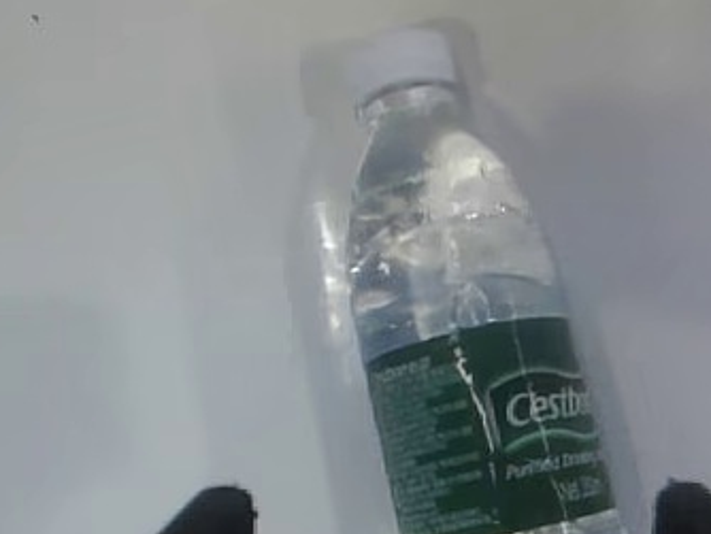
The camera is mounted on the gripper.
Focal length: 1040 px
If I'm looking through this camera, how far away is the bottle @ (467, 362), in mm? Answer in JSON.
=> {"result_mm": 267}
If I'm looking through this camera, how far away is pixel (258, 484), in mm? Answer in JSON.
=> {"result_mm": 317}
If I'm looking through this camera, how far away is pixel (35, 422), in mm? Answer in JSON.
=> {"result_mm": 322}
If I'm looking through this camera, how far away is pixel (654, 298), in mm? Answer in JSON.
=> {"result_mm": 326}
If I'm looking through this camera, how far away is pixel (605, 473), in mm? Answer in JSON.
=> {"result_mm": 275}
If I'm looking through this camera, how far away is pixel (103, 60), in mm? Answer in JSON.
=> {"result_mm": 347}
